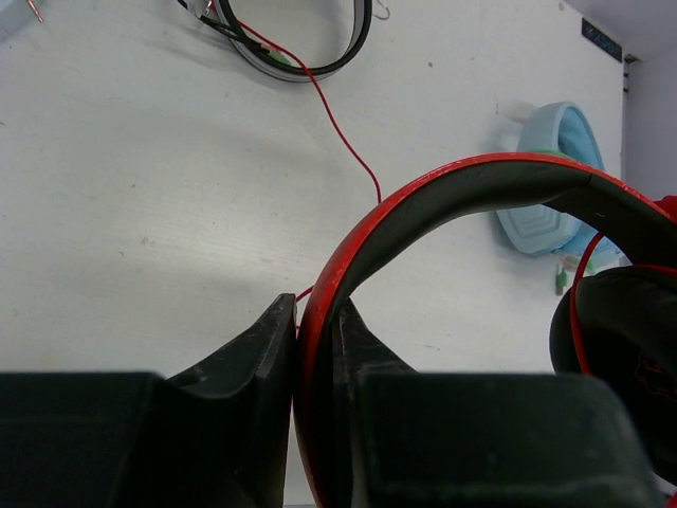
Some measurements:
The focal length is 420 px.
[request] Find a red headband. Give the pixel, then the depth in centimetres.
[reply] [464, 185], 13.4 cm
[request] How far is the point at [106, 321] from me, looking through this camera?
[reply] 31.4 cm.
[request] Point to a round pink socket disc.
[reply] I can't spot any round pink socket disc.
